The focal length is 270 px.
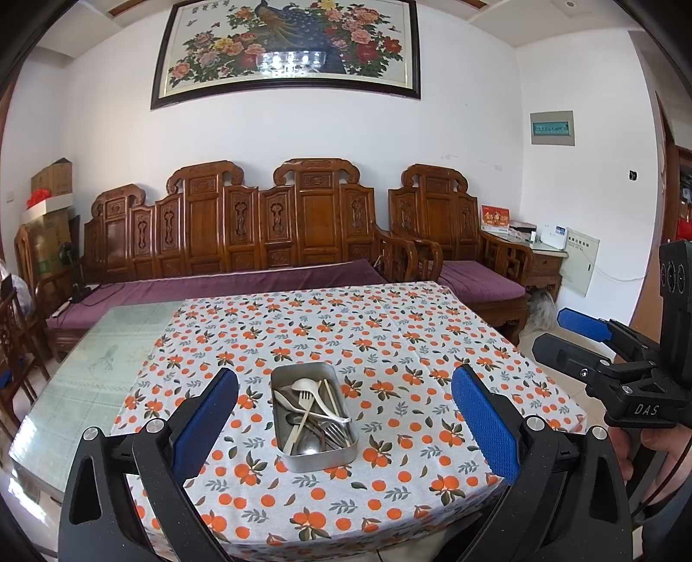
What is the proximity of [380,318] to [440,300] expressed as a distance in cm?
27.0

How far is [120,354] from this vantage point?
540 mm

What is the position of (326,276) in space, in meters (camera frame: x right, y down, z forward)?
(-0.103, -0.092, 1.411)

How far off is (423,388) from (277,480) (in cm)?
33.8

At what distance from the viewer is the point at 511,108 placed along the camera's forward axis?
59.01 inches

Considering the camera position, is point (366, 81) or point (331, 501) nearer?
point (331, 501)

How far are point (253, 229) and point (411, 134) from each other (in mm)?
1207

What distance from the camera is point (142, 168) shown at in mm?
1230

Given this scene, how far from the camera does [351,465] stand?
1.159 feet

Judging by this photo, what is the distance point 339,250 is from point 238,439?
1.328 m

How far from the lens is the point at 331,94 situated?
1.332 meters

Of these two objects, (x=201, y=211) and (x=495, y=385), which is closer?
(x=495, y=385)

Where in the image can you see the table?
(108, 346)

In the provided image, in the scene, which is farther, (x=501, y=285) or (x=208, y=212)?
(x=208, y=212)

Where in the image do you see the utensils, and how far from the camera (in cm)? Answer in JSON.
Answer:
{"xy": [309, 415], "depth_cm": 43.4}

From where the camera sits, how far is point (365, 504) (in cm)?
28.9

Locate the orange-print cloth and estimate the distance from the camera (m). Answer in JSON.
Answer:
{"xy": [389, 346], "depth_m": 0.656}

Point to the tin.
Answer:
(315, 450)

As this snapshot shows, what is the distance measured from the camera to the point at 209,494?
0.901ft

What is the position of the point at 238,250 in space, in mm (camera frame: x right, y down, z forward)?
(-633, -261, 1476)

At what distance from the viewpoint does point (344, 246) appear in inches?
62.92
